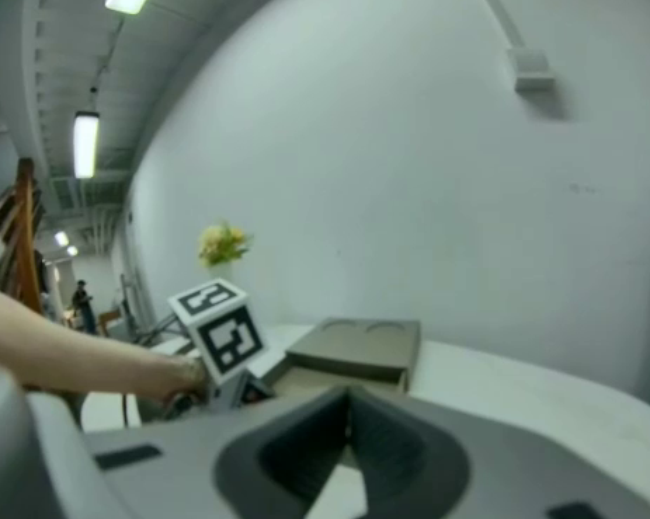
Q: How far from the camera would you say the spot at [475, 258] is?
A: 37.9 centimetres
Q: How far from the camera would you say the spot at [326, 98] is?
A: 53.4 centimetres
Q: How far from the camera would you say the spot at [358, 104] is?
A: 48.4 centimetres
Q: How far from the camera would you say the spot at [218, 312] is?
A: 17.5 centimetres
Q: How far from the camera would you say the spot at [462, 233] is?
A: 39.0 centimetres
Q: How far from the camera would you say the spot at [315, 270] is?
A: 62.2 centimetres
